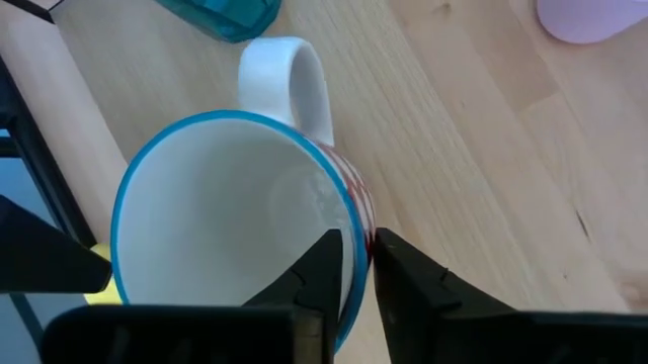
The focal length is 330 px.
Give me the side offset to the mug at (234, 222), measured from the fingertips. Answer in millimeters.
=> left: 52 mm
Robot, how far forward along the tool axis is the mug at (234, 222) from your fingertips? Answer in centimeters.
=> 4 cm
